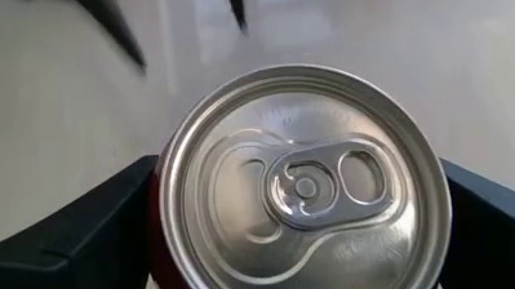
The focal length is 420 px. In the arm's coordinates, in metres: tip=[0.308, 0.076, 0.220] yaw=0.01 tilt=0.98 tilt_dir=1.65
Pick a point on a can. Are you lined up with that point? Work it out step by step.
Can: at (300, 190)
Going straight down, the gripper lands at: (289, 172)
Gap right in the image ≈ 0.002 m
Gap up in the image ≈ -0.012 m
Image right, in the arm's axes = (cos(yaw), sin(yaw)) = (cos(0.01), sin(0.01)) = (1.000, 0.010)
Image up, in the arm's axes = (-sin(yaw), cos(yaw)) = (-0.010, 1.000)
Move = gap right * image right + gap up * image up = 0.002 * (1.000, 0.010) + (-0.012) * (-0.010, 1.000) = (0.002, -0.012) m
Target = tip + move = (0.308, 0.076) + (0.002, -0.012) = (0.310, 0.064) m
Distance to move = sqrt(0.002^2 + (-0.012)^2) = 0.012 m
Lined up (within 0.02 m)? 0.012 < 0.02, so yes
